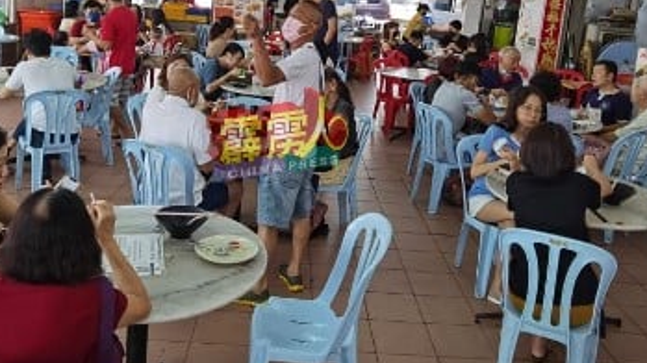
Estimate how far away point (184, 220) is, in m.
2.447
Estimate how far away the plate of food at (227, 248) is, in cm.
234.0
